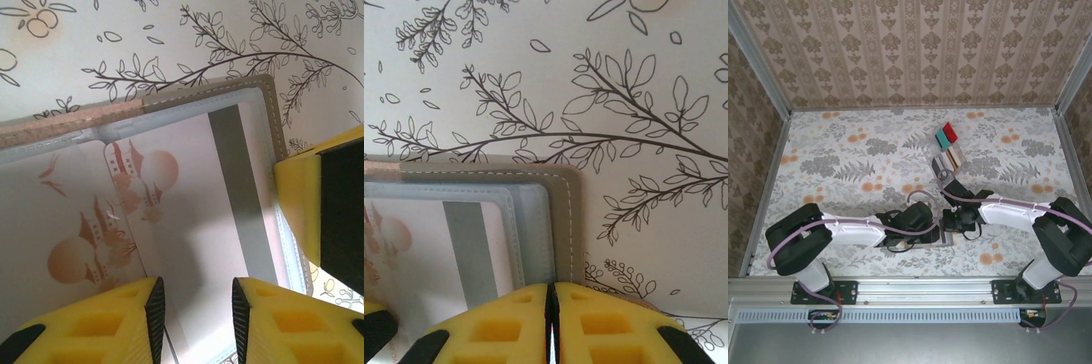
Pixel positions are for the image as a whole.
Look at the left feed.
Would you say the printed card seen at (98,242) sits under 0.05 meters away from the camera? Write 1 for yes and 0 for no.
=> 0
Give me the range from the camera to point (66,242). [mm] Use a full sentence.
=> From the viewpoint of this photo, point (66,242) is 85 millimeters away.
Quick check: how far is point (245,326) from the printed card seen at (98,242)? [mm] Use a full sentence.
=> Going straight from point (245,326) to the printed card seen at (98,242) covers 47 millimeters.
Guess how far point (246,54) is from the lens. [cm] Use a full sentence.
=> The camera sees point (246,54) at a depth of 11 centimeters.
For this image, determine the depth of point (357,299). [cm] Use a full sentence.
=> Point (357,299) lies at roughly 16 centimeters from the camera.
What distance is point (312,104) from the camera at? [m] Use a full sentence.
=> Point (312,104) lies at roughly 0.13 meters from the camera.
